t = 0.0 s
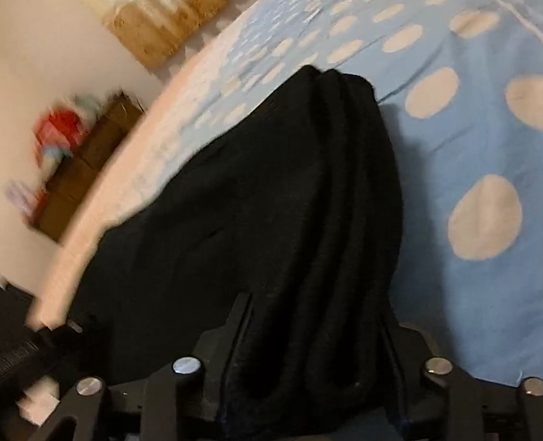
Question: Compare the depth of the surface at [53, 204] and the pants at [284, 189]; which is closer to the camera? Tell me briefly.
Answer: The pants at [284, 189] is closer.

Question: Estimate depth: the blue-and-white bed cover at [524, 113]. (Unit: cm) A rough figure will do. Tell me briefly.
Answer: Maybe 10 cm.

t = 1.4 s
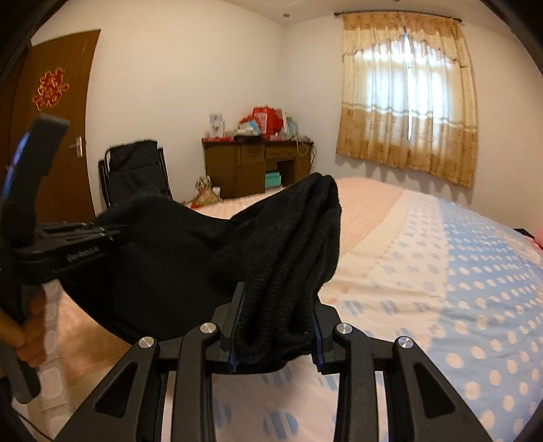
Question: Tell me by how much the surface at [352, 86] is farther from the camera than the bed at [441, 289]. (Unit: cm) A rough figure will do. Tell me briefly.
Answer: Approximately 142 cm.

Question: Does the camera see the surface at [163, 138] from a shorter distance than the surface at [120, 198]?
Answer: No.

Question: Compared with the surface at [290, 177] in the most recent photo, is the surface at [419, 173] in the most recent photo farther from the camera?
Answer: No.

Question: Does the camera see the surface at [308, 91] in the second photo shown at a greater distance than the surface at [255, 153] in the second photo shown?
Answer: Yes.

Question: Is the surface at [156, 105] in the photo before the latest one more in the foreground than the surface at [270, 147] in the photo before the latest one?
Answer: No.

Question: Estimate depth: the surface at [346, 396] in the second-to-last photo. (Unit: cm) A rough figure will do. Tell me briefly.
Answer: That's 8 cm.

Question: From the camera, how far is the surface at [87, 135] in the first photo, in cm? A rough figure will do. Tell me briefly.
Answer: The surface at [87, 135] in the first photo sits about 198 cm away.

